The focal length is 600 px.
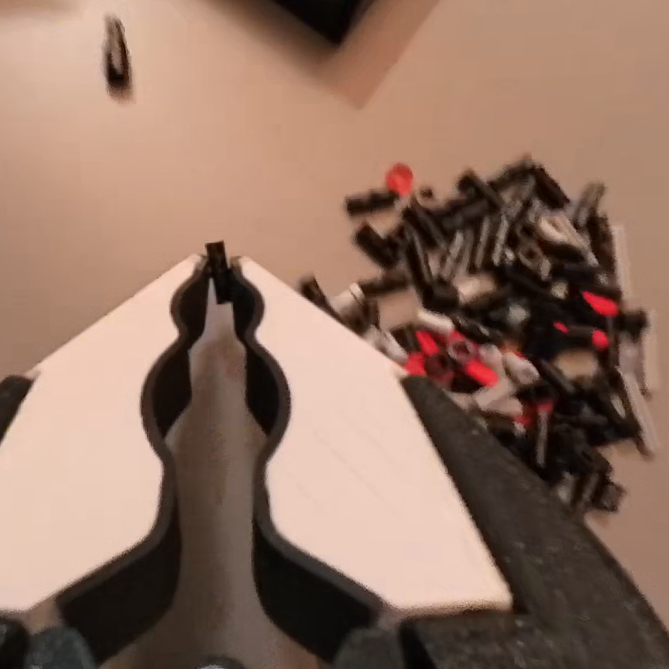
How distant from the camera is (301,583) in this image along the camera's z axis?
72 mm

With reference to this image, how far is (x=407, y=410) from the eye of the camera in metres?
0.09

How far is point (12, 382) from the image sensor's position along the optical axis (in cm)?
8.8

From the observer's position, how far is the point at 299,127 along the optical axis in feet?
0.60

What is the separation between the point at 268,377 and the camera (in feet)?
0.33

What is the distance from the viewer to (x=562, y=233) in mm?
199

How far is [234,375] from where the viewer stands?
6.65 inches

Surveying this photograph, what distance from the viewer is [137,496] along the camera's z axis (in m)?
0.07
